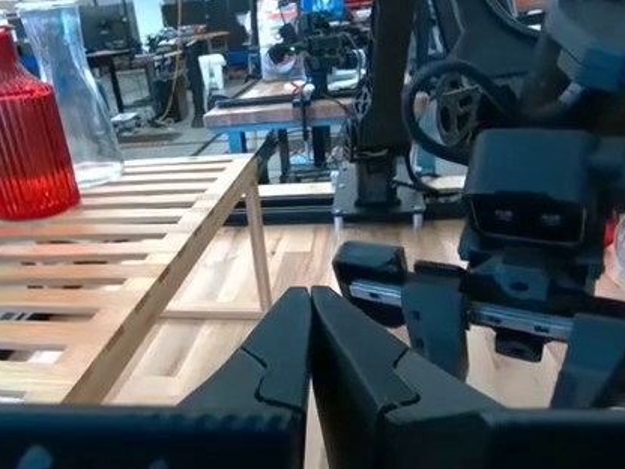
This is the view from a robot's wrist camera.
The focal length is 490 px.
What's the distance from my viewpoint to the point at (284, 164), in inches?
115.7 in
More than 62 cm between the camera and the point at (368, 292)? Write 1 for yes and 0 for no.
0
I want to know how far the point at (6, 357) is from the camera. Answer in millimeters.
193 mm
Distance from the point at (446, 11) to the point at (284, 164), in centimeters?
261.2 cm
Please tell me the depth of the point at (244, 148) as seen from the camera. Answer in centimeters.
182.7 cm
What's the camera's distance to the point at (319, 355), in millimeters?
88 mm
